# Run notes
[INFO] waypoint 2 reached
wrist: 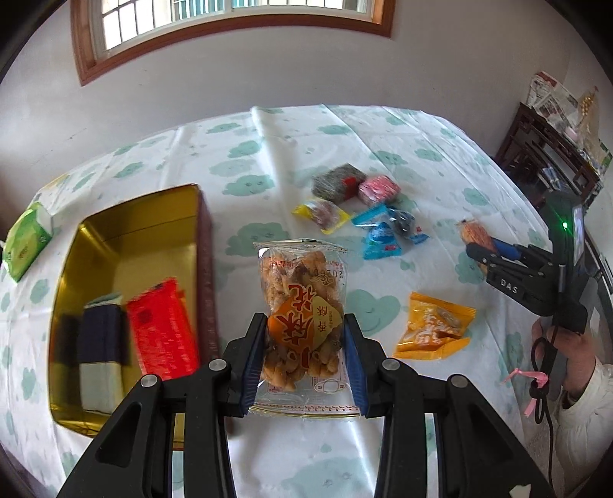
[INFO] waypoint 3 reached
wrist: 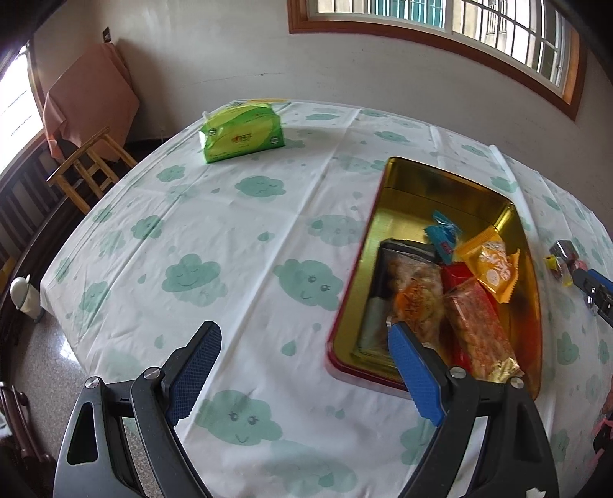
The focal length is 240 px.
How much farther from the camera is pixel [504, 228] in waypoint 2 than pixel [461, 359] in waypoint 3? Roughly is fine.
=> 0.13 meters
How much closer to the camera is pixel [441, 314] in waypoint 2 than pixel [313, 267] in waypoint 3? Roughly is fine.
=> 0.04 meters
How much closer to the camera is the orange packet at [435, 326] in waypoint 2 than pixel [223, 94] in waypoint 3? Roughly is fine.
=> 1.00 meters
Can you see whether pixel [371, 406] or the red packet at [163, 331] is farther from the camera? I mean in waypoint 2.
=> the red packet at [163, 331]
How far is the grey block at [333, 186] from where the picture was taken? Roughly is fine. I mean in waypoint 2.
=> 0.25 meters
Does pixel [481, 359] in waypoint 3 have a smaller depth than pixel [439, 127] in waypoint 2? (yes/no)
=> yes
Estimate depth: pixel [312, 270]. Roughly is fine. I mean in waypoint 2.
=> 0.12 meters
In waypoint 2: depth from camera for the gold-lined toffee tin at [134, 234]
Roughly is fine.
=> 0.24 meters
